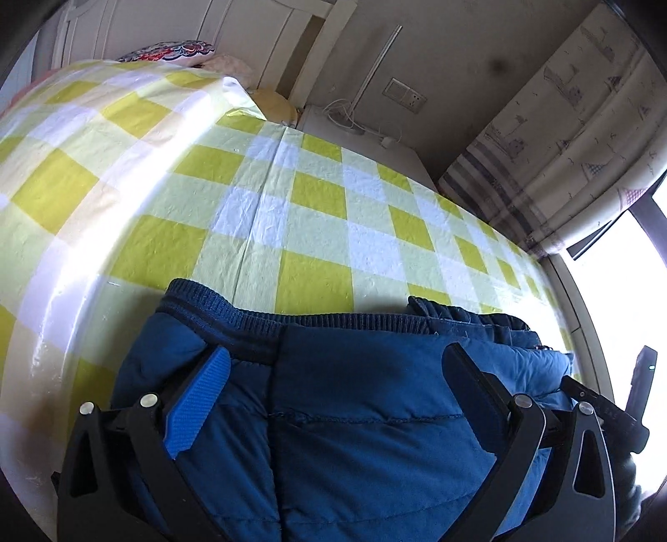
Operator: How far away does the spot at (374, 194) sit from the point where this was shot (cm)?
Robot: 30 centimetres
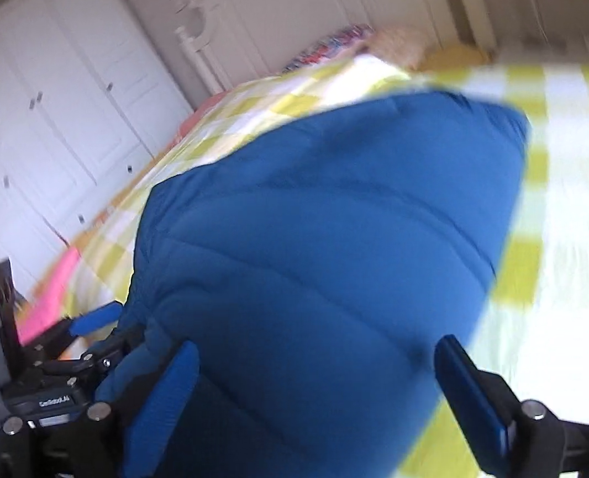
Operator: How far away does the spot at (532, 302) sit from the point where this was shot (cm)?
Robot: 17 centimetres
